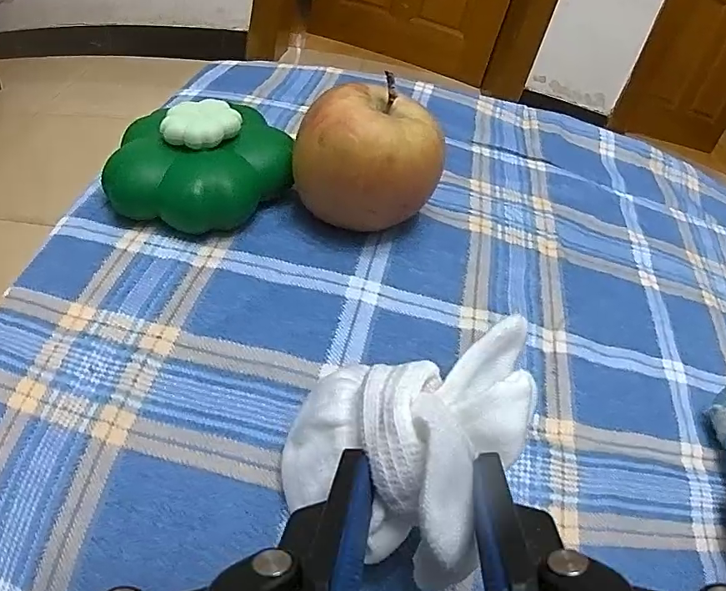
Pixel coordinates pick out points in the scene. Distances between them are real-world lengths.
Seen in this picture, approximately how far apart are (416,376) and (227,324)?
8.6 cm

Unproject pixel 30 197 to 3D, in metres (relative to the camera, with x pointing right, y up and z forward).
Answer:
(-0.822, 0.251, 1.051)

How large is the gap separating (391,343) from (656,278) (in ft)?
0.56

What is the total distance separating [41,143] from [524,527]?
1.56 m

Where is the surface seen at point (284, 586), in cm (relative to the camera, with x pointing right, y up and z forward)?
(-1.3, -4.5, 7.0)

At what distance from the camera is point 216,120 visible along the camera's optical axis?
220mm

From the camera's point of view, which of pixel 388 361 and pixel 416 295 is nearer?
pixel 388 361

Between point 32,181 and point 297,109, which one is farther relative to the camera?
point 32,181

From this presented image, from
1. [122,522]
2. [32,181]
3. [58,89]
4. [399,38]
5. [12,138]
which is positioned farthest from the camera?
[399,38]

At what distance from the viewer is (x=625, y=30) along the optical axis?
4.680 feet

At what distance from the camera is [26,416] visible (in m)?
0.14

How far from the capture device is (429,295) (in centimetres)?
21.4

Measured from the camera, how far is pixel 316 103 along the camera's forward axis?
0.690 feet

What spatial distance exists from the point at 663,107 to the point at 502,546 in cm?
238.8

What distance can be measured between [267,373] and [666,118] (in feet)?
7.83

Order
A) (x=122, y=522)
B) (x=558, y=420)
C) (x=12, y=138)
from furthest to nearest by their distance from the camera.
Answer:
(x=12, y=138) → (x=558, y=420) → (x=122, y=522)

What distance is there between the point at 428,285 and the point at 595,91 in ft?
5.83

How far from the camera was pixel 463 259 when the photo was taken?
0.770 ft

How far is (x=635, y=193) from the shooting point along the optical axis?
0.32 metres

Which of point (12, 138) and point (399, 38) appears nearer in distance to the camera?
point (12, 138)

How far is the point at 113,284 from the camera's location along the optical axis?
189mm

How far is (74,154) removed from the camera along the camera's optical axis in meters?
1.19

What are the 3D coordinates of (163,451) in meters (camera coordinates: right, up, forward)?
(-0.063, -0.046, 0.146)
